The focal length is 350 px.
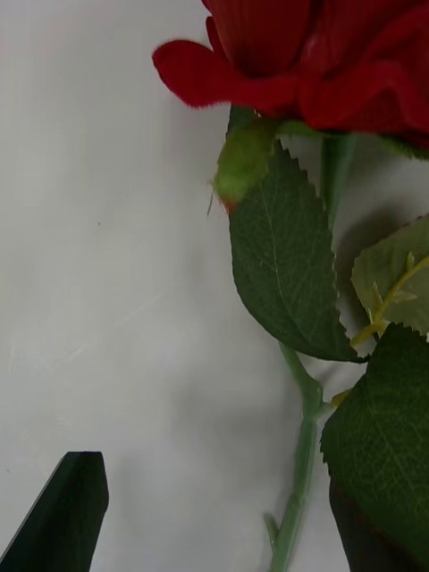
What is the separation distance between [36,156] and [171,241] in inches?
2.23

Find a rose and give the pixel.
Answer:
(303, 54)

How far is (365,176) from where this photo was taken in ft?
0.34

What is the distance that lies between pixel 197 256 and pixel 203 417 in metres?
0.06

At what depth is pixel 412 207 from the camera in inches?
4.04

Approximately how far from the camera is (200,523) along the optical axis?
0.431ft

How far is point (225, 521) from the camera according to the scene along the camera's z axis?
5.09 inches

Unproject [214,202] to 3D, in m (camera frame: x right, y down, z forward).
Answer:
(0.001, -0.027, 0.113)

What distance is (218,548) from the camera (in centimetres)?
13.2

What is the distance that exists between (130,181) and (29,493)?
13.3cm

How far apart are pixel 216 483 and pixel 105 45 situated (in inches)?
6.08

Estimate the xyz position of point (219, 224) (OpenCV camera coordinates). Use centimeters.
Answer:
(0.3, -2.0, 11.3)

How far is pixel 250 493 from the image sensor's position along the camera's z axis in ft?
0.41

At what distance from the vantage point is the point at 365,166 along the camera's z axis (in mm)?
103

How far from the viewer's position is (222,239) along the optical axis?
11.4 cm
